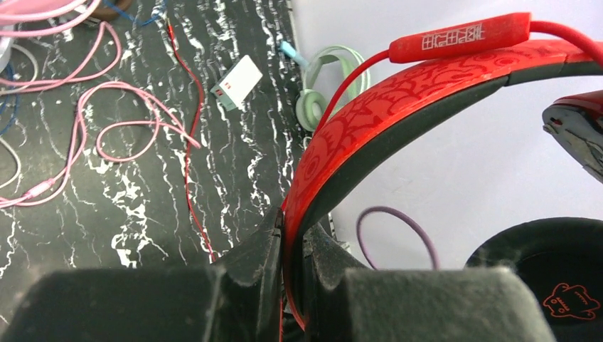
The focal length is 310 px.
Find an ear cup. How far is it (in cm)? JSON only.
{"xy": [311, 106], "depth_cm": 78.8}
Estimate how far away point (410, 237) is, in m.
0.78
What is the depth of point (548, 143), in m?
0.58
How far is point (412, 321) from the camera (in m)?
0.03
